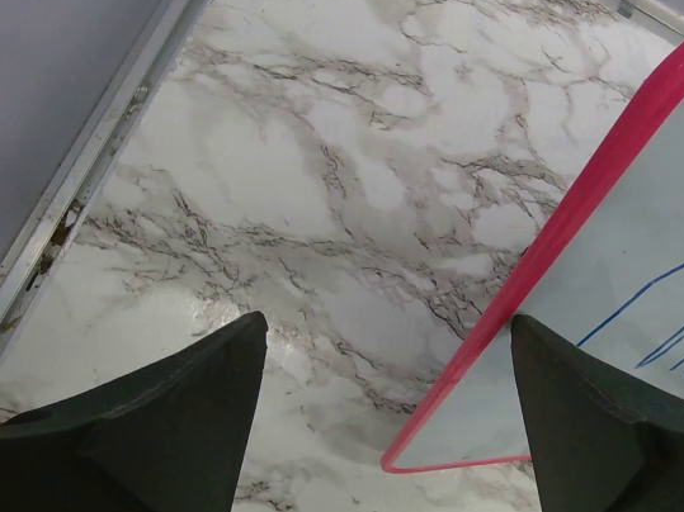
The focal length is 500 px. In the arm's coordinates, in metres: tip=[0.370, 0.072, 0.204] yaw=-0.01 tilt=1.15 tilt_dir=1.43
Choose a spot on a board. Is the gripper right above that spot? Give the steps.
Board: at (669, 264)
Spot straight below the gripper: (318, 363)
Error right in the image: about 0.069 m
Error up in the image: about 0.015 m
Image right, in the arm's axes = (cos(yaw), sin(yaw)) = (cos(-0.01), sin(-0.01)) = (1.000, -0.010)
Image up, in the arm's axes = (-sin(yaw), cos(yaw)) = (0.010, 1.000)
Move = error right * image right + error up * image up = 0.069 * (1.000, -0.010) + 0.015 * (0.010, 1.000) = (0.069, 0.014) m
Target = tip + move = (0.370, 0.072) + (0.069, 0.014) = (0.439, 0.086) m
Distance to move = sqrt(0.069^2 + 0.014^2) = 0.070 m
Lined up (within 0.02 m)? 0.070 >= 0.02, so no
